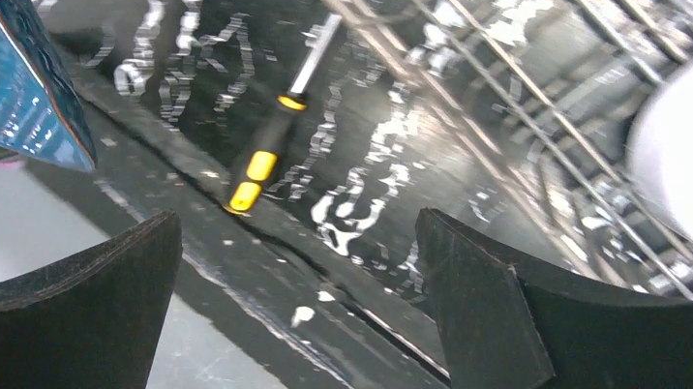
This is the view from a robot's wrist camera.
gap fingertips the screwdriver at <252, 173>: 0.158 meters
